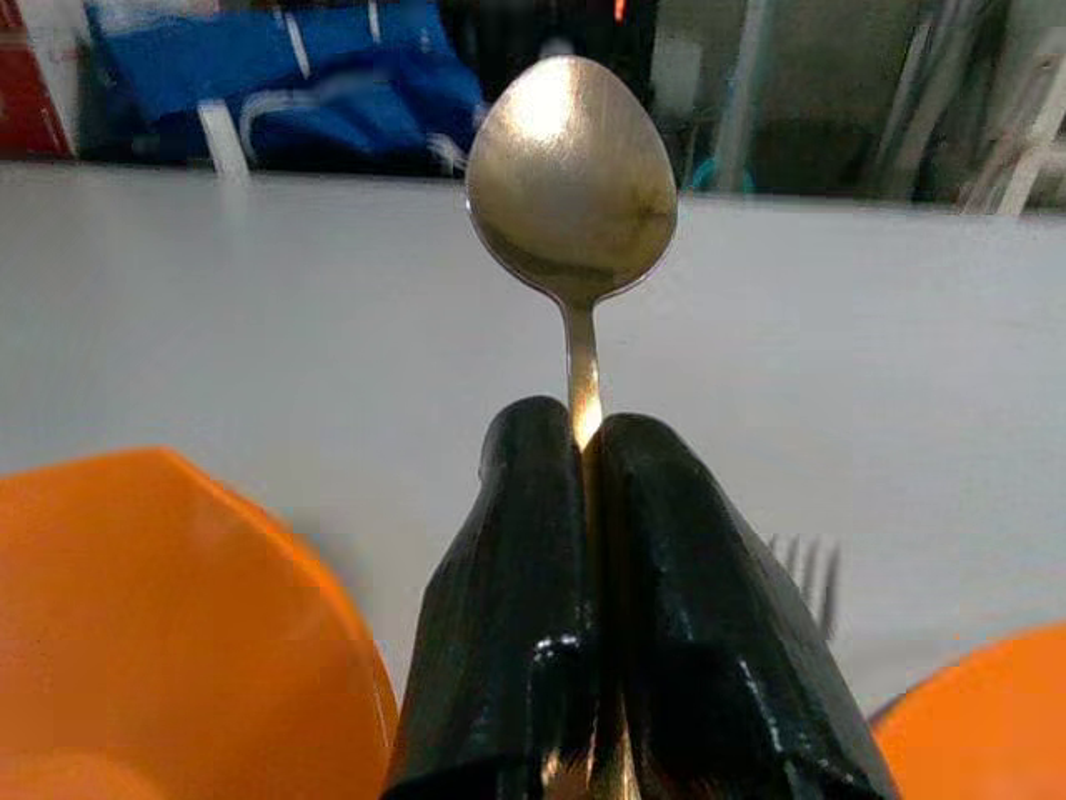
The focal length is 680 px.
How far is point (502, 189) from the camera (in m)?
0.130
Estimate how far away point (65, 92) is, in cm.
67.9
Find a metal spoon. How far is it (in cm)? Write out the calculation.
Location: (572, 192)
Edges: (518, 275), (675, 201)
Size in pixels = sqrt((675 - 518)**2 + (275 - 201)**2) = 174 px
Physical size ~ 3.4 cm
Distance from the camera = focal length * physical size / size in pixels = 680 * 3.4 / 174 = 13.3 cm
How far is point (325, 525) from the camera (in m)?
0.241
